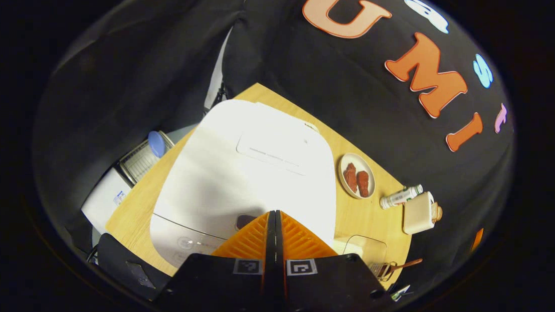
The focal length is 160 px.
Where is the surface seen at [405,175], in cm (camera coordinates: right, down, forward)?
(68.8, 12.7, 65.3)

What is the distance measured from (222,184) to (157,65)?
2.086ft

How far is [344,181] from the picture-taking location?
1.623 ft

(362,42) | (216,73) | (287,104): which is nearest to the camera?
(362,42)

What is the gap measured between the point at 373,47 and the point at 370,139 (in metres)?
0.478

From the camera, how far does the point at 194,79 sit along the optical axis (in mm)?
721

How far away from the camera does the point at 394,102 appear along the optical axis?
1.632 feet

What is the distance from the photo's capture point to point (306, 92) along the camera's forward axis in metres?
0.705

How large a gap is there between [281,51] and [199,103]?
28.58 inches

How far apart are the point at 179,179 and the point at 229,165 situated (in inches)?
2.64

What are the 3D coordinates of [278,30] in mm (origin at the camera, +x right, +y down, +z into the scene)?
(11, -660, 531)

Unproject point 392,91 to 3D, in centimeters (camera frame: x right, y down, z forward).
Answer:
(46.8, -28.5, 47.2)

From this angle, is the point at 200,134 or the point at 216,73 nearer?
the point at 200,134

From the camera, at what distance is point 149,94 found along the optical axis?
18.72 inches

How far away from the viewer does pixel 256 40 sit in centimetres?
61.6

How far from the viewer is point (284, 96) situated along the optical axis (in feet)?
2.595

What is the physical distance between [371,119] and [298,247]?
0.704 metres

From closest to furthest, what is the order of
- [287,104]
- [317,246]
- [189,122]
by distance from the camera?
[317,246] < [287,104] < [189,122]

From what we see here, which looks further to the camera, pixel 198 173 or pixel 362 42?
pixel 362 42

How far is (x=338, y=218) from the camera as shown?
0.405 m

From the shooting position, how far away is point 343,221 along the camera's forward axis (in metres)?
0.406

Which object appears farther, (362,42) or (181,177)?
(362,42)

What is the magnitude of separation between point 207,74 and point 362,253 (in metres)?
1.232
